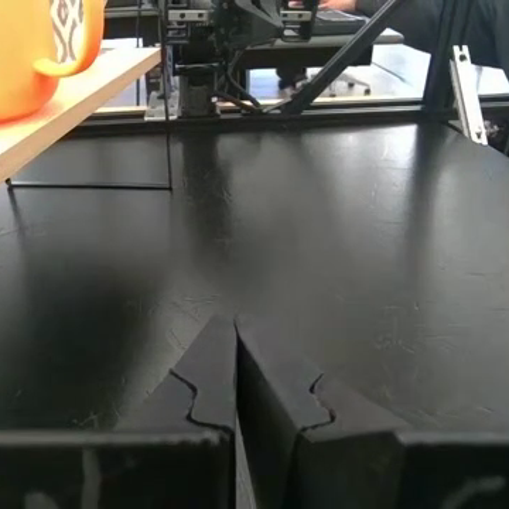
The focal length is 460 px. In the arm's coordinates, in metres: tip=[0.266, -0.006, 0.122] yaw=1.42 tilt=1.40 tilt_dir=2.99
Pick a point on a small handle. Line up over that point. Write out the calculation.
Small handle: at (54, 69)
Where the gripper would land: below the image
Offset right in the image: about -0.076 m
Offset up in the image: about 0.157 m
Image right, in the arm's axes = (cos(yaw), sin(yaw)) = (cos(1.42), sin(1.42)) = (0.150, 0.989)
Image up, in the arm's axes = (-sin(yaw), cos(yaw)) = (-0.989, 0.150)
Move = offset right * image right + offset up * image up = -0.076 * (0.150, 0.989) + 0.157 * (-0.989, 0.150) = (-0.167, -0.052) m
Goal = tip + move = (0.266, -0.006) + (-0.167, -0.052) = (0.099, -0.058) m
Length of the move = sqrt((-0.167)^2 + (-0.052)^2) = 0.175 m
Lined up before moving (within 0.02 m)? 0.175 >= 0.02, so no
